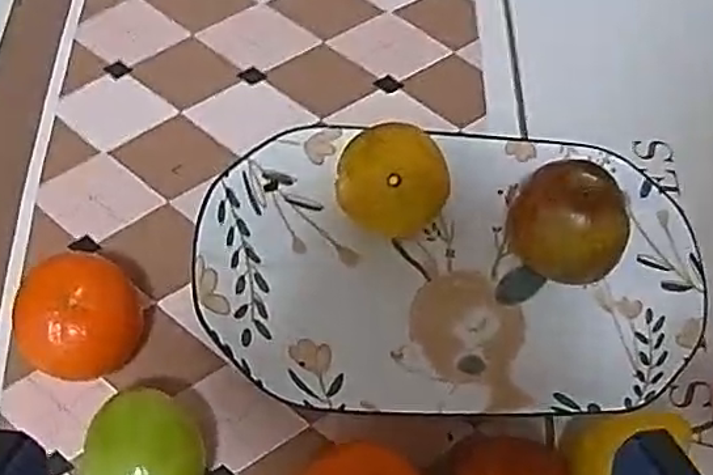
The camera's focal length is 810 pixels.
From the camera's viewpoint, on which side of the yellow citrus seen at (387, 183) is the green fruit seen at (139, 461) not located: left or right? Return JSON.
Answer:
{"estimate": "right"}
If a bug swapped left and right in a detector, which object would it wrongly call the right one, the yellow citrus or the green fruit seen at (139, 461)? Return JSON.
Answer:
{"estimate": "the green fruit"}
